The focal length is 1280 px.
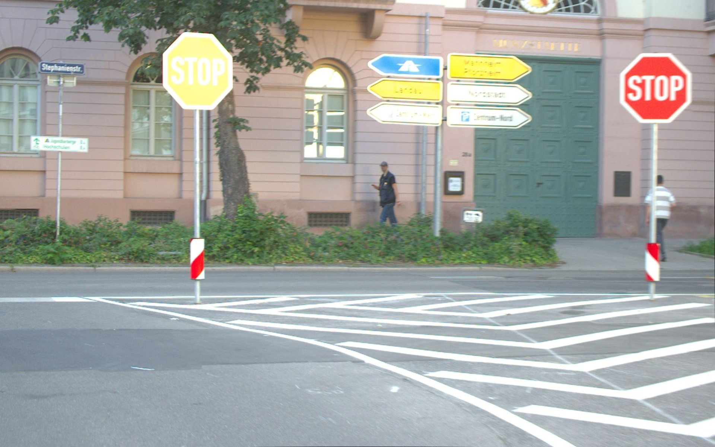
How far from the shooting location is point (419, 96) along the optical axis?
25019 mm

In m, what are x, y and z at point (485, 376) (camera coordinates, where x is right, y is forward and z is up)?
(1.03, 10.02, -1.23)

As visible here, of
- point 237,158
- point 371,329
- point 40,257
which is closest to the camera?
point 371,329

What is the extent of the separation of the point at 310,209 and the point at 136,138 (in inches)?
169

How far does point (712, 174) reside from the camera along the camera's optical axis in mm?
32276

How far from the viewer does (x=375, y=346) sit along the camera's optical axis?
1161 cm

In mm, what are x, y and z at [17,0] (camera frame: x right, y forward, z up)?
(-7526, 28462, 4829)

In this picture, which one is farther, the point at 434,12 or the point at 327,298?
the point at 434,12

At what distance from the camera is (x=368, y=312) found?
14449mm

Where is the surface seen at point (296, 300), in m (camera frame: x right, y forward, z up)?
(-0.74, 15.89, -1.00)

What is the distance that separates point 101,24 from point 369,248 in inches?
258

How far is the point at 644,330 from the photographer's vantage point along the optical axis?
13.1 metres

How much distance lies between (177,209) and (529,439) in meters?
22.5

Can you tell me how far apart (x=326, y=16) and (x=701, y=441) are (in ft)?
75.7

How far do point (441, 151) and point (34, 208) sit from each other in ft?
31.3

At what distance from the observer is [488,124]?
83.2 ft

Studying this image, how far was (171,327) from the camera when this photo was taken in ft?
42.1

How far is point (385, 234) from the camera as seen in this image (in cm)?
2659

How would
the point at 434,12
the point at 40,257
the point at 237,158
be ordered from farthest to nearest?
the point at 434,12
the point at 237,158
the point at 40,257

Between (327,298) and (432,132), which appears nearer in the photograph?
(327,298)

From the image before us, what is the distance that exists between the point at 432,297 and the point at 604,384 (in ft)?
22.2

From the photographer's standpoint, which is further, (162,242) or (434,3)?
(434,3)

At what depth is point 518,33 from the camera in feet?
104
